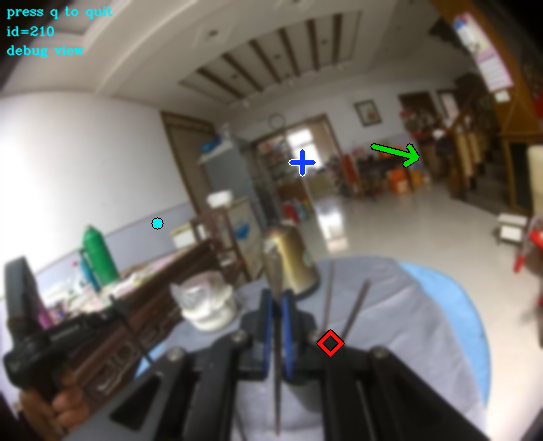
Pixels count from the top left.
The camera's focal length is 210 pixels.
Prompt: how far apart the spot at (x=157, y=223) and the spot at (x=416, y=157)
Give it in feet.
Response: About 16.3 ft

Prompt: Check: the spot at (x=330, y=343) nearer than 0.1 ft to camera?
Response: No

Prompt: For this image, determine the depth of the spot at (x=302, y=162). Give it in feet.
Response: About 15.2 ft

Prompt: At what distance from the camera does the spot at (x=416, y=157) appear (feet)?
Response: About 11.8 ft

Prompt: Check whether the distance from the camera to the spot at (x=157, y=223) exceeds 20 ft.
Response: No

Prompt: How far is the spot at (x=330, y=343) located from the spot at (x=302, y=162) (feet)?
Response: About 16.3 ft

